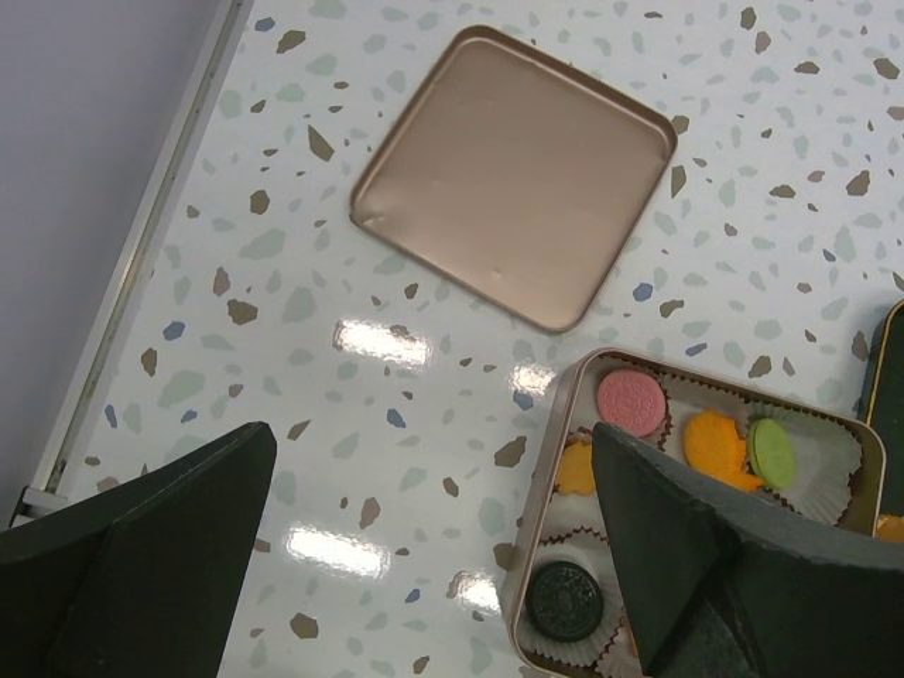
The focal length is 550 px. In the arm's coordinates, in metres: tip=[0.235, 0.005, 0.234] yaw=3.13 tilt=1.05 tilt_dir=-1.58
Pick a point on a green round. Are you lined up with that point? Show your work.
Green round: pixel (562, 592)
Where the gripper would land if lowered straight down: (446, 449)
Gap right in the picture ≈ 0.072 m
Gap up in the picture ≈ -0.086 m
Picture right, in the arm's axes = (cos(yaw), sin(yaw)) = (cos(3.13), sin(3.13)) = (-1.000, 0.012)
Picture up, in the arm's axes = (-sin(yaw), cos(yaw)) = (-0.012, -1.000)
Move = gap right × picture right + gap up × picture up = 0.072 × (-1.000, 0.012) + (-0.086) × (-0.012, -1.000) = (-0.071, 0.087) m
Target = tip + move = (0.235, 0.005) + (-0.071, 0.087) = (0.164, 0.092) m
Distance to move = √((-0.071)² + 0.087²) = 0.112 m
Lined up (within 0.02 m)? 0.112 ≥ 0.02, so no
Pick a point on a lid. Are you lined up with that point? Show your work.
Lid: pixel (513, 177)
Where the gripper would land if lowered straight down: (446, 449)
Gap right in the picture ≈ 0.049 m
Gap up in the picture ≈ 0.196 m
Picture right, in the arm's axes = (cos(yaw), sin(yaw)) = (cos(3.13), sin(3.13)) = (-1.000, 0.012)
Picture up, in the arm's axes = (-sin(yaw), cos(yaw)) = (-0.012, -1.000)
Move = gap right × picture right + gap up × picture up = 0.049 × (-1.000, 0.012) + 0.196 × (-0.012, -1.000) = (-0.051, -0.195) m
Target = tip + move = (0.235, 0.005) + (-0.051, -0.195) = (0.184, -0.190) m
Distance to move = √((-0.051)² + (-0.195)²) = 0.202 m
Lined up (within 0.02 m)? 0.202 ≥ 0.02, so no
